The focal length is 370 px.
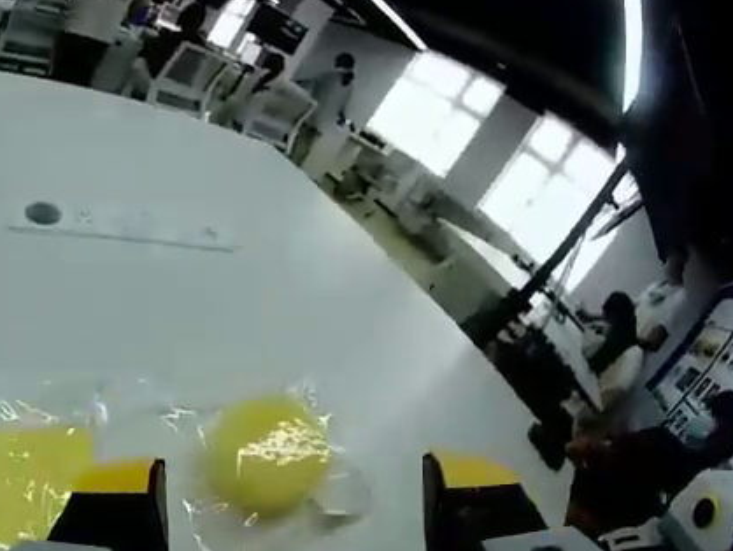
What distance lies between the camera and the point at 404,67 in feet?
17.31

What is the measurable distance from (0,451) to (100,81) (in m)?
2.85

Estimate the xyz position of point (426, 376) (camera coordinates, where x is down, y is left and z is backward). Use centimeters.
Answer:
(13.7, -8.6, -49.6)

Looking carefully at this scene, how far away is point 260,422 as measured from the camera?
0.708 ft

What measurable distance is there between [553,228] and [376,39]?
4.19m

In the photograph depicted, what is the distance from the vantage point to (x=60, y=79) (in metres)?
1.62

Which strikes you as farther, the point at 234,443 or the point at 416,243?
the point at 416,243

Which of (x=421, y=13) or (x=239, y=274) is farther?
(x=421, y=13)

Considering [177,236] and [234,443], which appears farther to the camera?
[177,236]

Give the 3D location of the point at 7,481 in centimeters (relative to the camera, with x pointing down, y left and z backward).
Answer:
(8.9, 14.6, -8.1)

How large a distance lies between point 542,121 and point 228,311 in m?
5.21

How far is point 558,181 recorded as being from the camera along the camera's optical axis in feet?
14.01

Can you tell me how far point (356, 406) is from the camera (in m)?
0.35

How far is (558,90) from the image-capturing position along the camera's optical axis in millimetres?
3534

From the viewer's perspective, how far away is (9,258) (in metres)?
0.20

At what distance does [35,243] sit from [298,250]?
382mm

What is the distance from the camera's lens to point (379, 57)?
5473 millimetres
